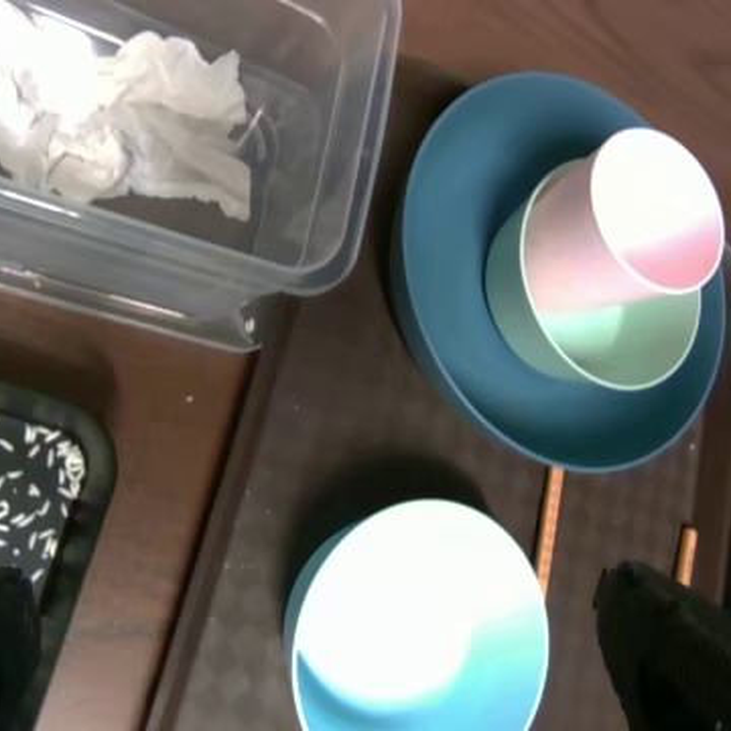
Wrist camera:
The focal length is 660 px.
Question: which closer to fingertip, the brown serving tray seen at column 356, row 443 or the pale green bowl seen at column 618, row 346
Answer: closer: the brown serving tray

Question: What is the depth gap between the gripper fingertips and the pink cup seen at column 626, row 220, along the approach direction only?
Answer: About 23.5 cm, forward only.

Question: Which way, and how far, should the hand shift sideways to be centered on the pink cup seen at column 626, row 220?
Answer: Roughly 14.6 cm right.

